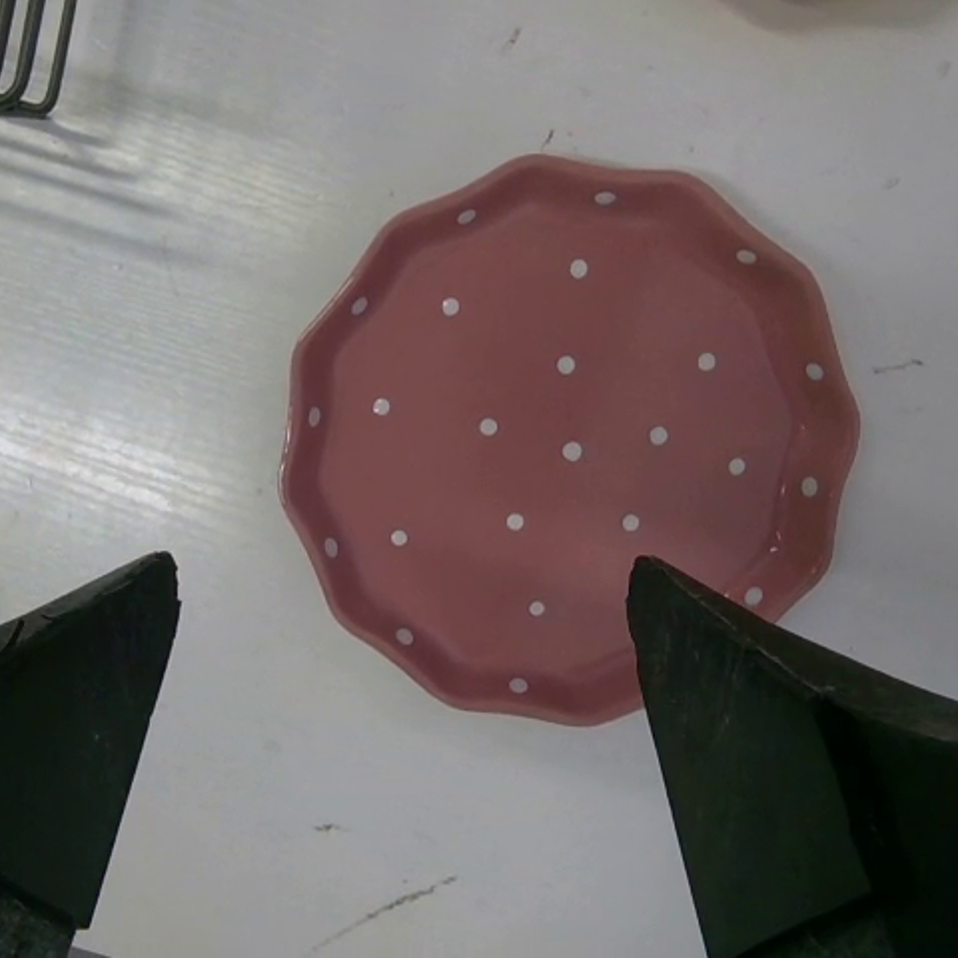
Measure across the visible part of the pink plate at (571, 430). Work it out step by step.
Physical span ~ 19.4 cm
Edge pixels: (312, 561), (826, 314)
Span in pixels = sqrt((826 - 312)**2 + (561 - 314)**2) = 570 px
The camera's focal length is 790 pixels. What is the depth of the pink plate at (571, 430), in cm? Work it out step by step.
Depth = focal length * physical span / span in pixels = 790 * 19.4 / 570 = 26.9 cm
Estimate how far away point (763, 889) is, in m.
0.09
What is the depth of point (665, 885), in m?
0.32
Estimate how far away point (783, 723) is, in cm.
8.4
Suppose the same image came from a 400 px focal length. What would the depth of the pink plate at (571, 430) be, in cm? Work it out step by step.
Depth = focal length * physical span / span in pixels = 400 * 19.4 / 570 = 13.6 cm
